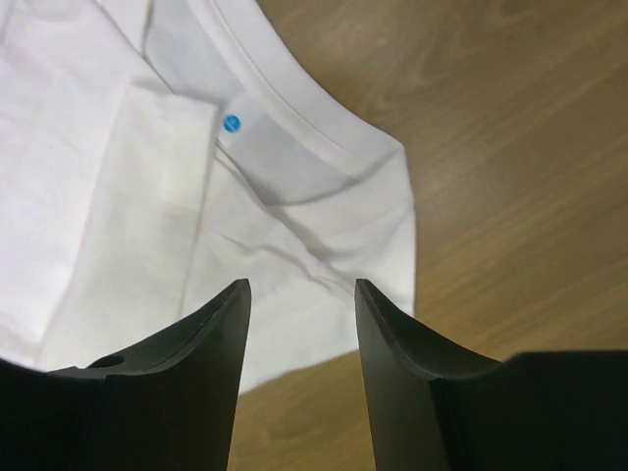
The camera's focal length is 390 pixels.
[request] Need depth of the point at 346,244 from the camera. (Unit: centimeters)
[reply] 22.3
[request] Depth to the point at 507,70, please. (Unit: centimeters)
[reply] 19.1
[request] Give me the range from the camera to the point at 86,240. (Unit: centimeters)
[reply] 22.7
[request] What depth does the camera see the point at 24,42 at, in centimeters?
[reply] 18.8
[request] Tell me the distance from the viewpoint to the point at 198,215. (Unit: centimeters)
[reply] 22.0
